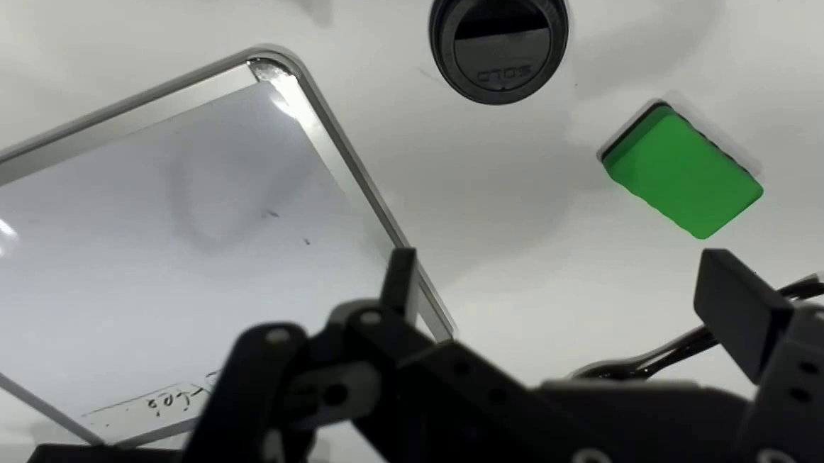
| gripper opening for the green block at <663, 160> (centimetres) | 5.4 |
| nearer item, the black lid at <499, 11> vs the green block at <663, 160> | black lid |
